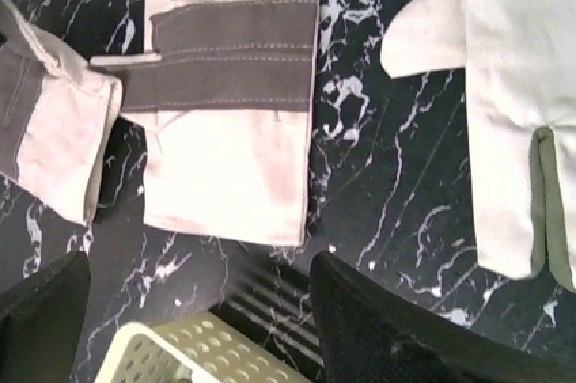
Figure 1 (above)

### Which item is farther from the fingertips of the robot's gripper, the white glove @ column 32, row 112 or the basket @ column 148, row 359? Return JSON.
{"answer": "white glove"}

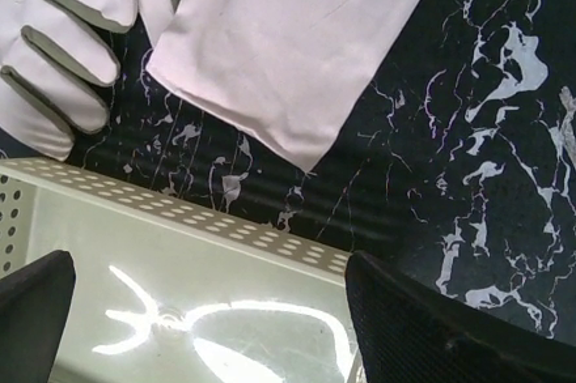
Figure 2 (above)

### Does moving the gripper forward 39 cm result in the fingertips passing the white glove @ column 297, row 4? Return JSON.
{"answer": true}

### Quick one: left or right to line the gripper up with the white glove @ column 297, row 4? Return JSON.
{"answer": "right"}

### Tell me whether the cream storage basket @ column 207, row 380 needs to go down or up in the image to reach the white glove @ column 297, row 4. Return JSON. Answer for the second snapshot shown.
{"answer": "up"}

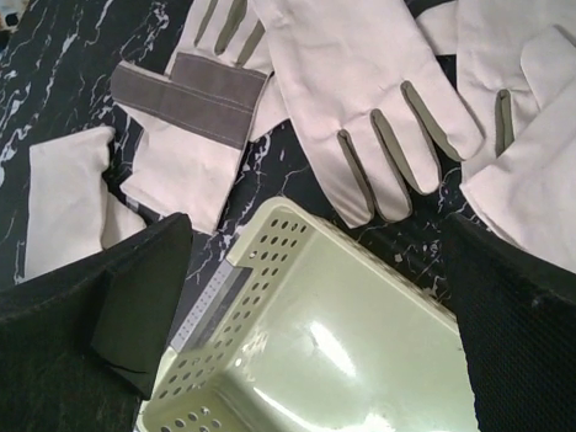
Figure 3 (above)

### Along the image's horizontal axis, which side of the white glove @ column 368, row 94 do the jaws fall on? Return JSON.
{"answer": "left"}

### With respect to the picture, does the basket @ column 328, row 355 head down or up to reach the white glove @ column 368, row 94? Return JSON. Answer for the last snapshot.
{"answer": "up"}

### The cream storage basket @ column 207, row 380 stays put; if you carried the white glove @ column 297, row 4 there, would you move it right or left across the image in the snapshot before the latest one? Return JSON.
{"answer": "left"}

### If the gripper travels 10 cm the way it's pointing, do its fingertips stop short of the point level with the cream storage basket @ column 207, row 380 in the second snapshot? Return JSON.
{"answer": false}

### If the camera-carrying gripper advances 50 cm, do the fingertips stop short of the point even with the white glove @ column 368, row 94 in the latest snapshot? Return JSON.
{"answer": false}

